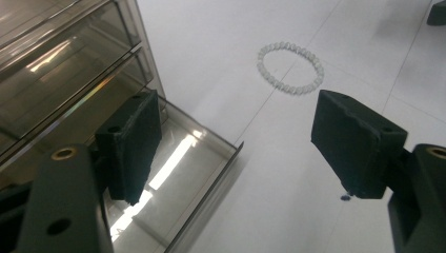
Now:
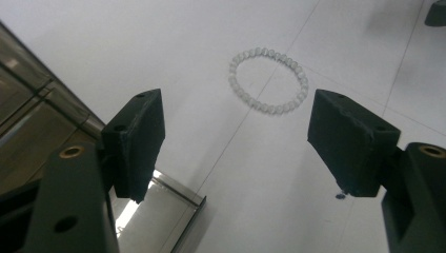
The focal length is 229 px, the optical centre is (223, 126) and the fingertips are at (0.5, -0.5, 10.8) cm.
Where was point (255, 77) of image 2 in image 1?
[279, 64]
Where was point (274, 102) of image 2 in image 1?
[295, 84]
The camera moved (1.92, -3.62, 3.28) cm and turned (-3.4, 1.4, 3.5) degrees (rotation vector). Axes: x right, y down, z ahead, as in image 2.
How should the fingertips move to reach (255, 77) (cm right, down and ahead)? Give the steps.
In image 1: (279, 64)
Lens distortion: small
Without the rotation = (279, 64) rotated by (3.4, -1.4, -3.5) degrees = (270, 46)
Disparity in y = 46 − 77 = -31 px
Pixels from centre = 46 − 126 = -80 px
Depth = (focal length × move down − pixels from centre × move ahead) / disparity = (229 × (-3.62) − (-80) × 3.28) / (-31) = (-828.98 − (-262.4)) / (-31) = -566.58 / (-31) = 18.3 cm
Right of the camera = (x − centre x) × depth / focal length = (255 − 223) × 18.3 / 229 = 2.6 cm
Down from the camera = (y − centre y) × depth / focal length = (77 − 126) × 18.3 / 229 = -3.9 cm
From the fingertips = (right, down, depth) − fingertips = (2.6, -3.9, 18.3) − (0.5, -0.5, 10.8) = (2.1, -3.4, 7.5) cm
Between the fingers? no
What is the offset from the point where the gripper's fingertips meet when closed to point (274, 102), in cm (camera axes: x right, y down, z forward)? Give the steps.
In image 1: (295, 84)
Lens distortion: small
Without the rotation = (295, 84) rotated by (3.4, -1.4, -3.5) degrees = (287, 66)
Disparity in y = 66 − 102 = -36 px
Pixels from centre = 66 − 126 = -60 px
Depth = (focal length × move down − pixels from centre × move ahead) / disparity = (229 × (-3.62) − (-60) × 3.28) / (-36) = (-828.98 − (-196.8)) / (-36) = -632.18 / (-36) = 17.6 cm
Right of the camera = (x − centre x) × depth / focal length = (274 − 223) × 17.6 / 229 = 3.9 cm
Down from the camera = (y − centre y) × depth / focal length = (102 − 126) × 17.6 / 229 = -1.8 cm
From the fingertips = (right, down, depth) − fingertips = (3.9, -1.8, 17.6) − (0.5, -0.5, 10.8) = (3.4, -1.3, 6.8) cm
Between the fingers? no
